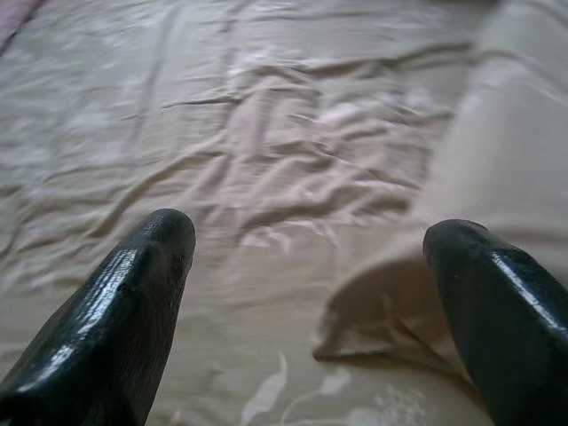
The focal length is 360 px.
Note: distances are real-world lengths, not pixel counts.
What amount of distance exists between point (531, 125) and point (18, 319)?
0.587 m

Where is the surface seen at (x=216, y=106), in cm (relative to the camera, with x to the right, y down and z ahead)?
(-12.3, -18.0, 59.0)

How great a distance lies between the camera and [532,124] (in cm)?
36.5

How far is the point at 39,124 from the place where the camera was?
590 mm

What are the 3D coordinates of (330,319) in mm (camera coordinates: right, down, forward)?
(38, 100, 336)

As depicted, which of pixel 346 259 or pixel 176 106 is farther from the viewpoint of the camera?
pixel 176 106

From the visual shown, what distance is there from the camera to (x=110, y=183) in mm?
501

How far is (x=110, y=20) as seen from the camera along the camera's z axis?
81.5 centimetres

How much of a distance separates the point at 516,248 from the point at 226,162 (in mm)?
463

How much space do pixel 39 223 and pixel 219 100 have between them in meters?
0.324

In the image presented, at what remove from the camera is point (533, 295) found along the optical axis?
0.203ft

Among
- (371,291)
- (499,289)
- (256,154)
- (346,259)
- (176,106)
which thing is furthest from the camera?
(176,106)

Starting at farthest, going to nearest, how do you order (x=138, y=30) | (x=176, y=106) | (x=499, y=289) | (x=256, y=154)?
(x=138, y=30)
(x=176, y=106)
(x=256, y=154)
(x=499, y=289)

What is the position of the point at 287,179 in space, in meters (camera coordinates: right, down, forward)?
(-0.004, -0.046, 0.480)

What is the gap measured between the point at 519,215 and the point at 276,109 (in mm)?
392

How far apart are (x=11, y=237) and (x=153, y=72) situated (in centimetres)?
38.0

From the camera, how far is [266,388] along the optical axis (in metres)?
0.327

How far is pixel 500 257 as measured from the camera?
0.071m

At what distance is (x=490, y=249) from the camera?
0.246 feet

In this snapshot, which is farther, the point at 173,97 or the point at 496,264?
the point at 173,97

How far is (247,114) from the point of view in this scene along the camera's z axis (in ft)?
1.876

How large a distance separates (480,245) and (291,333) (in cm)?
30.3

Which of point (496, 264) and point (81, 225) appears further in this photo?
point (81, 225)
